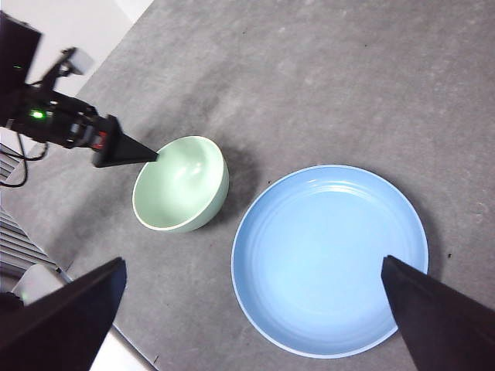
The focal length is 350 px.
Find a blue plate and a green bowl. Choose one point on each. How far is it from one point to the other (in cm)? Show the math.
Blue plate: at (313, 239), depth ≈ 38.5 cm
Green bowl: at (181, 188), depth ≈ 49.9 cm
Offset across the image ≈ 17.9 cm
Depth offset = 49.9 - 38.5 = 11.4 cm
Straight-line distance = √(offset across the image² + depth offset²) = √(17.9² + 11.4²) = 21.2 cm
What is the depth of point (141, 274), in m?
0.47
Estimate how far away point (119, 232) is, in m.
0.52
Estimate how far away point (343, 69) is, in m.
0.49
